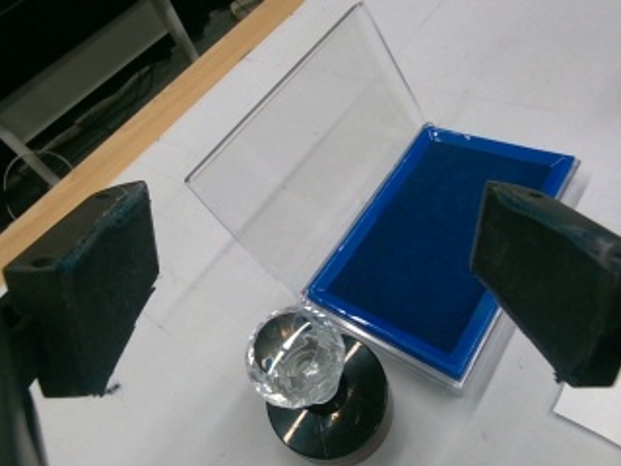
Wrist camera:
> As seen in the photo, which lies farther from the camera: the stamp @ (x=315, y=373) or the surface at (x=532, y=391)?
surface at (x=532, y=391)
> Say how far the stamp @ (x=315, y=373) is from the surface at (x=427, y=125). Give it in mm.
181
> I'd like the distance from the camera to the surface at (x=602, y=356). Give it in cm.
7.4
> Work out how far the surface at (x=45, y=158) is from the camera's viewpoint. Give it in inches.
63.1
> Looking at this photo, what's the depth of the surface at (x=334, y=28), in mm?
218
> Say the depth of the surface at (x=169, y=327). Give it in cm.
24.5
